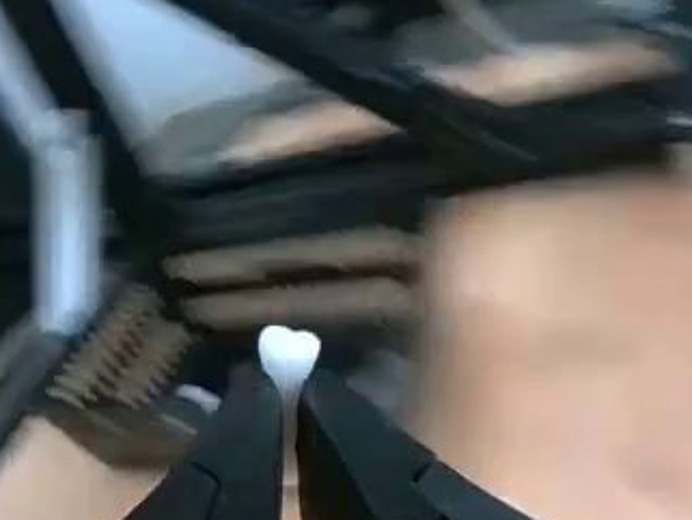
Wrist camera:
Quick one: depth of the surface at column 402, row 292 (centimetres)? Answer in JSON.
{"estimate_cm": 29.2}

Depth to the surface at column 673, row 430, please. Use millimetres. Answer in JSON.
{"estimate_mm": 227}

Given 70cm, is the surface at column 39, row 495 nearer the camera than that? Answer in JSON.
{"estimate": true}

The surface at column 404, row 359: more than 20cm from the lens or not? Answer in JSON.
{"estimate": true}

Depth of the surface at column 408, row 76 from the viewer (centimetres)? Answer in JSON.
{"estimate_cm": 35.7}

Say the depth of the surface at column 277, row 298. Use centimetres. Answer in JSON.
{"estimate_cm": 32.3}

